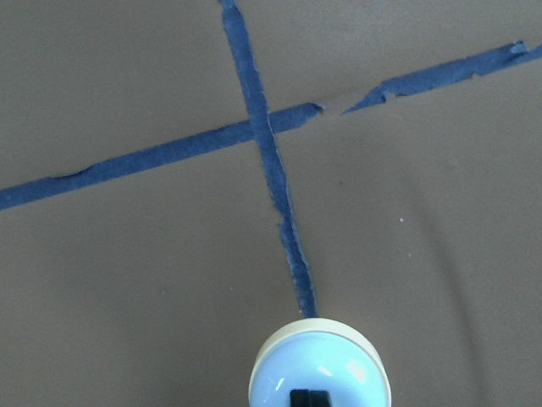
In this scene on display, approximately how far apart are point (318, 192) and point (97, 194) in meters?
0.110

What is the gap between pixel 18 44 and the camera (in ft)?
0.650

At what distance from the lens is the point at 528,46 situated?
0.583 feet

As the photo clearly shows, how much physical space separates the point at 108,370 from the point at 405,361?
5.75 inches

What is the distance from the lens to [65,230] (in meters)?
0.198

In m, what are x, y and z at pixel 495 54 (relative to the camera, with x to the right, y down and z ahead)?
(0.103, -0.068, 0.179)

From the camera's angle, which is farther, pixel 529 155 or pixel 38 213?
pixel 38 213

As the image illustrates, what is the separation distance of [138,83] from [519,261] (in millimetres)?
200

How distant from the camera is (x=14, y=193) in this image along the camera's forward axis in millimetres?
200

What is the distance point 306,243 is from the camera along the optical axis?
188 mm

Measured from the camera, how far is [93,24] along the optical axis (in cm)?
19.5

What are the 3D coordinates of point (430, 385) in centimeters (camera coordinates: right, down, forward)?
(7.5, 8.6, 18.4)

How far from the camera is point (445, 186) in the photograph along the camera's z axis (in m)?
0.182

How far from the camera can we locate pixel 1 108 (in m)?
0.199

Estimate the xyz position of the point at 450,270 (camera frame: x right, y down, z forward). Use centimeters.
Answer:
(8.3, 3.2, 18.3)

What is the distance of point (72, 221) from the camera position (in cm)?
19.8

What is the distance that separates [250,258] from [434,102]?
0.113 m

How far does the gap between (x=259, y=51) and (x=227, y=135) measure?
0.043m

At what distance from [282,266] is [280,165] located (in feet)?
0.159
